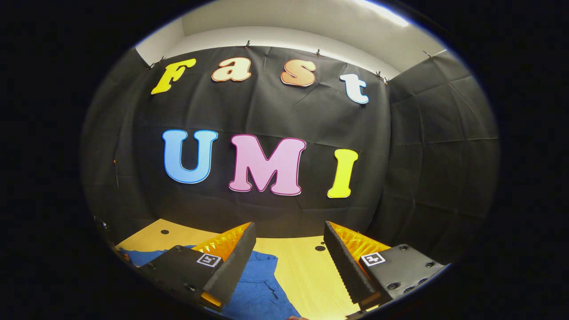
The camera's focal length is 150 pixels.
(1) Estimate the distance between the camera and the point at <307, 72>. In centimetres, please. Round it. Digits only.
Solution: 70
(2) How far is the point at <224, 98> from where the picture was taken (centimetres)? Round it. Digits only.
Solution: 62
(3) Which has more distance from the camera: the point at <332, 107> or the point at <197, 143>?
Solution: point at <332, 107>
(4) What is the Euclidean distance between the point at <224, 98> and the point at <318, 194> (centimetres)? Round it. Digits only.
Solution: 76
(5) Estimate depth: the point at <234, 201>. In centimetres, please. Round it. Digits only.
Solution: 65
(6) How far from the point at <234, 201> is the point at <307, 72> (centimetres)? Round it. Digits only.
Solution: 94
(7) Work out how far the point at <207, 217> is from the camera's viewpoint. In centimetres, please. Round it. Digits only.
Solution: 63
